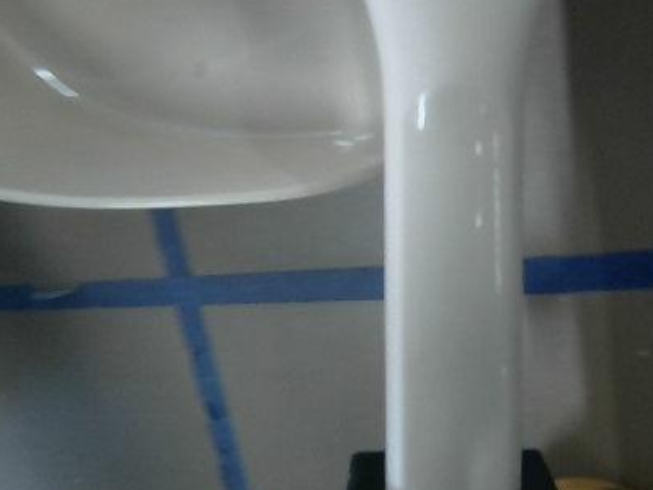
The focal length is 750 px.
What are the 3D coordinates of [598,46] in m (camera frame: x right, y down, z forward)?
(0.060, -0.044, 0.160)

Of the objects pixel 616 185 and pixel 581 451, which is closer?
pixel 616 185

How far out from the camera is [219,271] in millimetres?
228

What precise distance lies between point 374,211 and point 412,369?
3.15 inches

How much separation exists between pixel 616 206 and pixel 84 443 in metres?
0.20

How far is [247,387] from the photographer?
23.9cm

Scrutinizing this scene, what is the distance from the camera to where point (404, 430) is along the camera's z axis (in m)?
0.12

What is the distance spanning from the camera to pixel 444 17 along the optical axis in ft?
0.36

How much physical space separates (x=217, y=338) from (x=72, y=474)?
3.91 inches

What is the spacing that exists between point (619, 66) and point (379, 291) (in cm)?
8.5

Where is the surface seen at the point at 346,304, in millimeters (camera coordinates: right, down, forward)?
(6, 17, 211)

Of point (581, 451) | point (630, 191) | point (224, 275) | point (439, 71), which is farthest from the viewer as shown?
point (224, 275)

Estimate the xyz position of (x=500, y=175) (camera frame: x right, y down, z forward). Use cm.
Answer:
(2.7, -1.1, 11.6)

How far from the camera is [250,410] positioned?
0.793 ft

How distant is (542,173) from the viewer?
17.5 centimetres

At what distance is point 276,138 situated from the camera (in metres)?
0.20

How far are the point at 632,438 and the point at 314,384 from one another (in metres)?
0.09

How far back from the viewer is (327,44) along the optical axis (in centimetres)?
18.2

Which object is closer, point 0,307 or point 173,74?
point 173,74

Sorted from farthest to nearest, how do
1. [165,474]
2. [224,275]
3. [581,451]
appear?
[165,474] → [224,275] → [581,451]

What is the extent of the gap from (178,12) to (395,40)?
10.0 cm

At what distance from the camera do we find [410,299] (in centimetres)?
12.1

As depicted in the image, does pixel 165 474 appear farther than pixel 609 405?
Yes
